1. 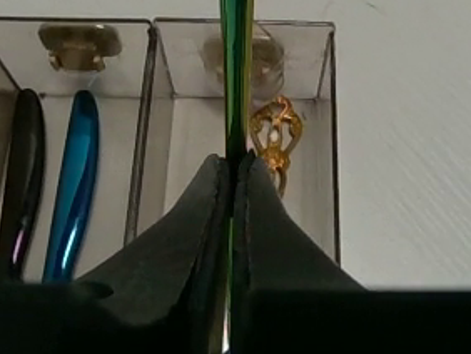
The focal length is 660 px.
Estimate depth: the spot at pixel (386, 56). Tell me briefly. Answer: The depth of the spot at pixel (386, 56) is 14 inches.
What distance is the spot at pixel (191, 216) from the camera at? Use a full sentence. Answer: In this image, the depth of the spot at pixel (191, 216) is roughly 4 inches.
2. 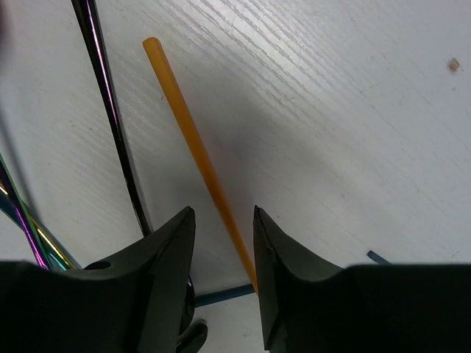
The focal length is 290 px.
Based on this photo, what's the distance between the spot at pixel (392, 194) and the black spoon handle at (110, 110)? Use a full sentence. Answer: The distance from the spot at pixel (392, 194) to the black spoon handle at (110, 110) is 6 inches.
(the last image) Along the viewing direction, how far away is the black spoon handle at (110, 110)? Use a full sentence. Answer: The range from the camera to the black spoon handle at (110, 110) is 5 inches.
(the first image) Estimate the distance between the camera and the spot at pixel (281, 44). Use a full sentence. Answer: Relative to the camera, the spot at pixel (281, 44) sits at a depth of 11 inches.
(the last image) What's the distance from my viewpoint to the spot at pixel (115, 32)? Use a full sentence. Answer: The scene depth at the spot at pixel (115, 32) is 5 inches.
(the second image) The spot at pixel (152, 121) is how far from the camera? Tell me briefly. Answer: The depth of the spot at pixel (152, 121) is 6 inches.
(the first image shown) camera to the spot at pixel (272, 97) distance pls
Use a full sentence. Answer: The picture puts the spot at pixel (272, 97) at a depth of 13 inches.
